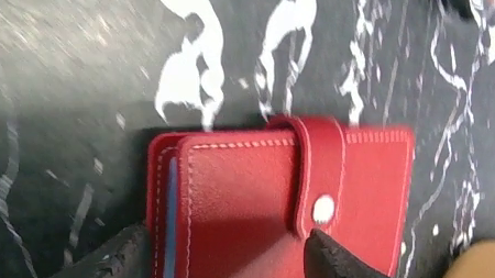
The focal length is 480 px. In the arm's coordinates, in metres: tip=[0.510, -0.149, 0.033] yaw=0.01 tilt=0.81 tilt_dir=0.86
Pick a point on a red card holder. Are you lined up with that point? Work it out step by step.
Red card holder: at (286, 179)
Going straight down, the gripper lands at: (223, 232)
Gap right in the picture ≈ 0.021 m
Gap up in the picture ≈ 0.015 m
Picture right, in the arm's axes = (cos(yaw), sin(yaw)) = (cos(0.01), sin(0.01)) = (1.000, 0.010)
Picture up, in the arm's axes = (-sin(yaw), cos(yaw)) = (-0.010, 1.000)
Move = gap right * picture right + gap up * picture up = 0.021 * (1.000, 0.010) + 0.015 * (-0.010, 1.000) = (0.021, 0.015) m
Target = tip + move = (0.510, -0.149) + (0.021, 0.015) = (0.531, -0.134) m
Distance to move = sqrt(0.021^2 + 0.015^2) = 0.026 m
Lined up (within 0.02 m)? 0.026 >= 0.02, so no
